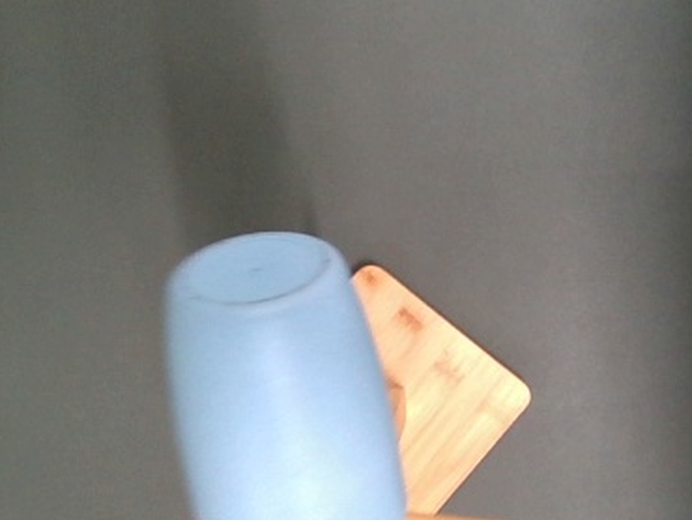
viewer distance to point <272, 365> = 0.208 m
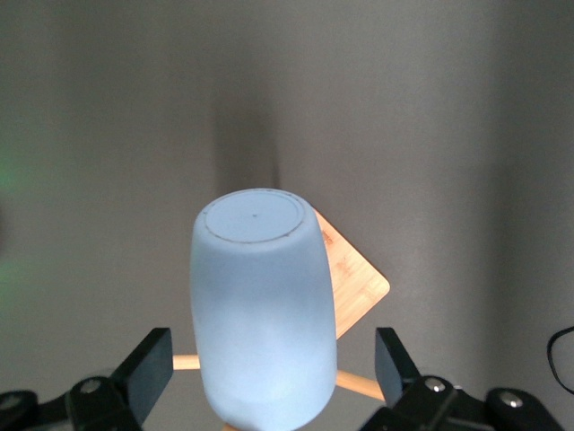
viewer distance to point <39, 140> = 0.531 m
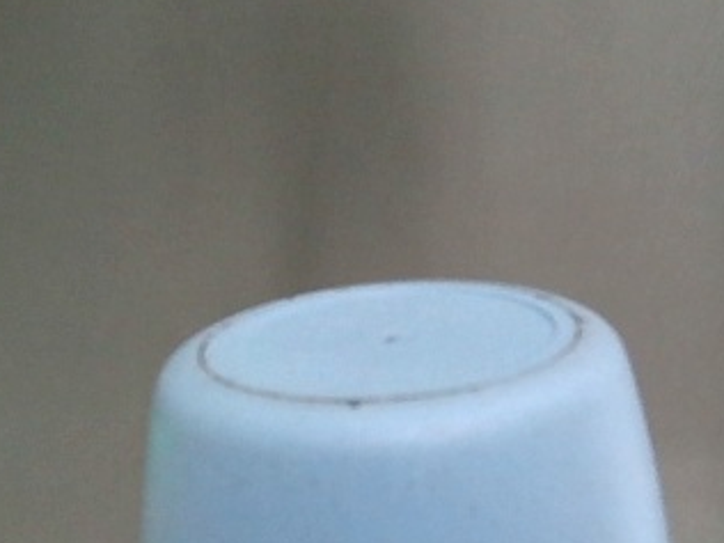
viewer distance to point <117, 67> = 0.540 m
